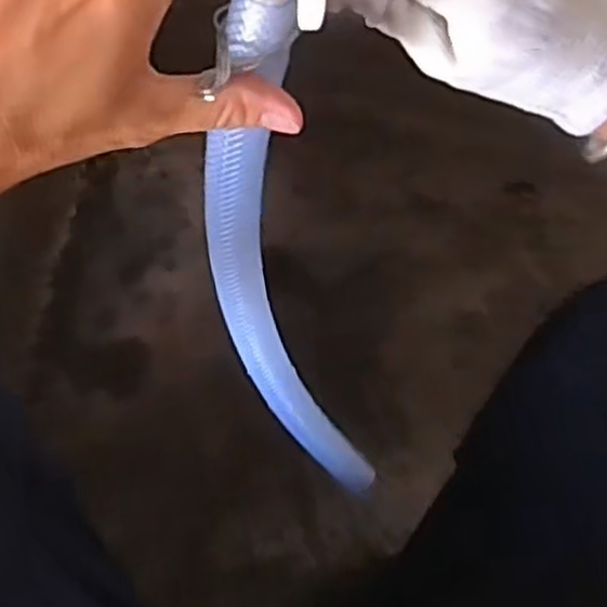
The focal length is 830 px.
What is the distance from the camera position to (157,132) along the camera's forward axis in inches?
10.13

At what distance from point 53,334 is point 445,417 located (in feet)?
1.29

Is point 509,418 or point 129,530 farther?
point 129,530

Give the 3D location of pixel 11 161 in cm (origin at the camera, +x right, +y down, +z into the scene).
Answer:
(-8.7, -4.2, 23.8)

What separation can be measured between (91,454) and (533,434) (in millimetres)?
415

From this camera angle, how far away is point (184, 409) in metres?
0.82

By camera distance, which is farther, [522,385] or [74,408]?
[74,408]

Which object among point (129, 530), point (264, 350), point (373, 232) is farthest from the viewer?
point (373, 232)

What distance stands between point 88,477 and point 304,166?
354mm

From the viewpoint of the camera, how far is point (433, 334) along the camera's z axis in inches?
33.02

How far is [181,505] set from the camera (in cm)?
80.6

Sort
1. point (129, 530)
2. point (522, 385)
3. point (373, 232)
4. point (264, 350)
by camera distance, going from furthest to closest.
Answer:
1. point (373, 232)
2. point (129, 530)
3. point (522, 385)
4. point (264, 350)

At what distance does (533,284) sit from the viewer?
90.1 cm

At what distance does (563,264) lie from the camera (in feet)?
2.89

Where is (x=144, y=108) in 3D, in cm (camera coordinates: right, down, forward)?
(-4.9, -6.0, 25.0)

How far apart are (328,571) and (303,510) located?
0.06m

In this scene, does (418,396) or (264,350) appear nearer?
(264,350)

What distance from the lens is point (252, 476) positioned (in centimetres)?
82.4

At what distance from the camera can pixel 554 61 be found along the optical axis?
0.935 feet

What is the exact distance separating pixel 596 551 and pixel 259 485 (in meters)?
0.35

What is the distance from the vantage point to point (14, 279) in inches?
27.52

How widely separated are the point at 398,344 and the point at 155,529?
0.29 metres

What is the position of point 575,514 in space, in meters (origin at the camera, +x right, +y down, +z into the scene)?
(0.178, 0.137, 0.571)
